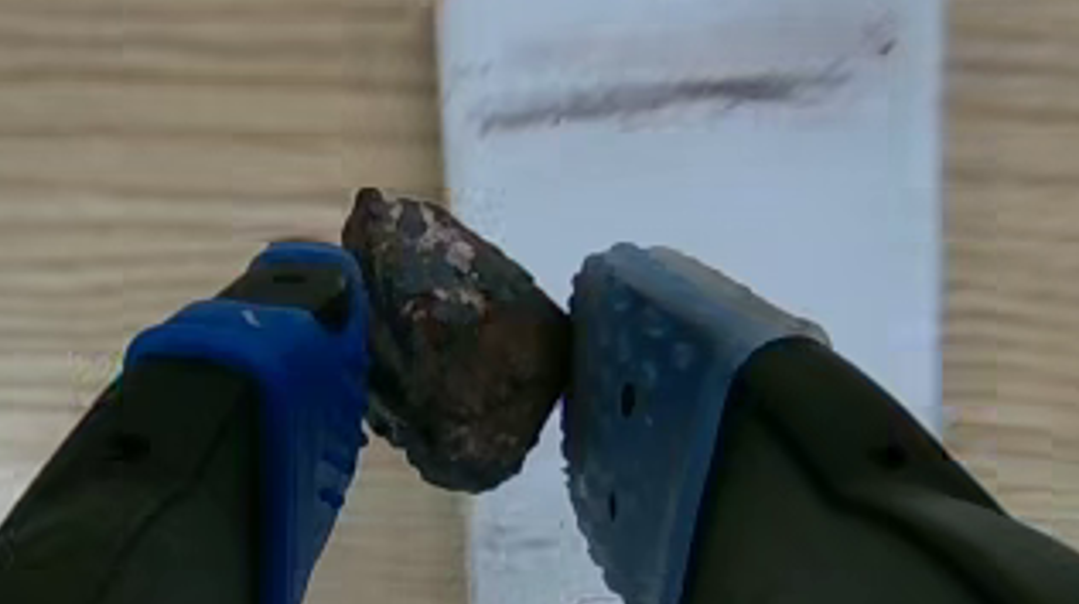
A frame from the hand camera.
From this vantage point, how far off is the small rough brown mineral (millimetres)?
131 mm

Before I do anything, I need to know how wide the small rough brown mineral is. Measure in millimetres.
24 mm

